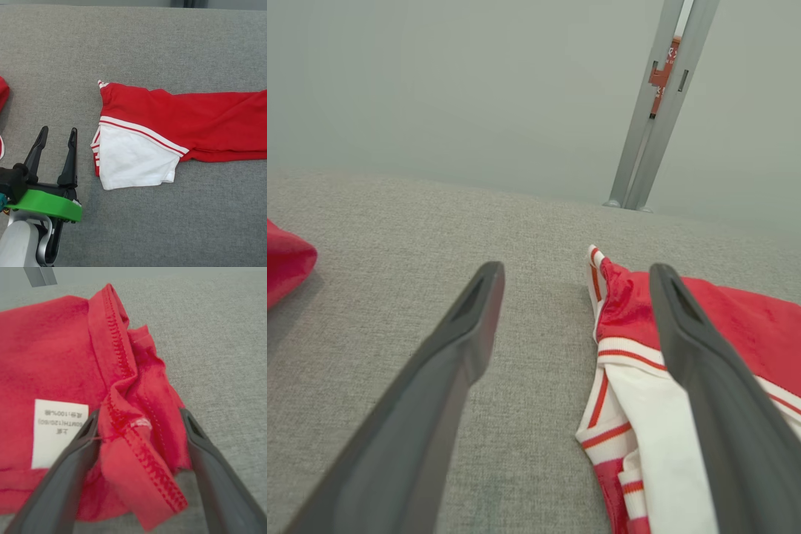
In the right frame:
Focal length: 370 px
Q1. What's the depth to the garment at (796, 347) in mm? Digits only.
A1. 217

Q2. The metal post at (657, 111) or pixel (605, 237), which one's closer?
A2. pixel (605, 237)

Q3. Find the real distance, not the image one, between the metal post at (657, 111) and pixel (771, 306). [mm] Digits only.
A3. 505

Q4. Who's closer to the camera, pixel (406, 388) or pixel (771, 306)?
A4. pixel (406, 388)

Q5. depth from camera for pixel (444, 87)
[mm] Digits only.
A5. 623

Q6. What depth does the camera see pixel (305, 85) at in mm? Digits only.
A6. 625

